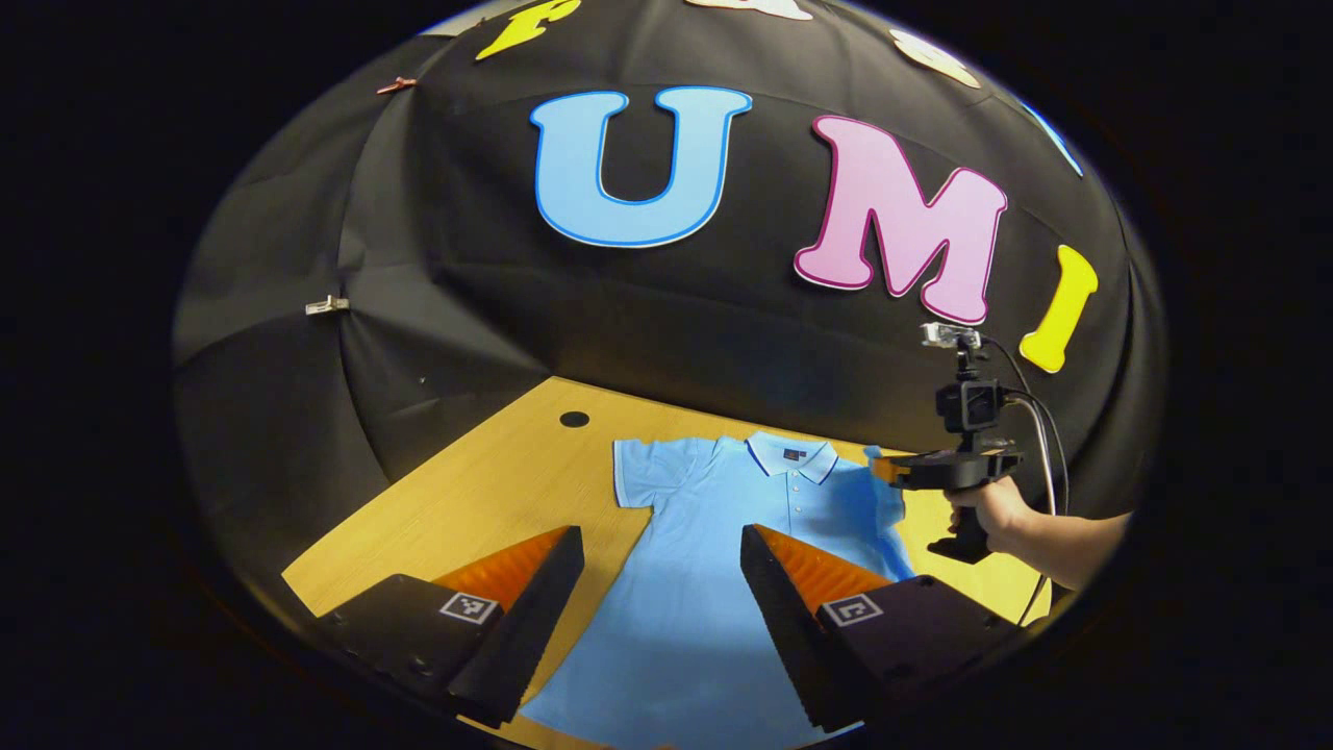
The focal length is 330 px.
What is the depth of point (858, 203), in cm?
32.0
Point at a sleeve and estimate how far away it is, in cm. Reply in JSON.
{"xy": [650, 465], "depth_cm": 47.7}
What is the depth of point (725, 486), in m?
0.44
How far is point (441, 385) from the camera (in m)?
0.60
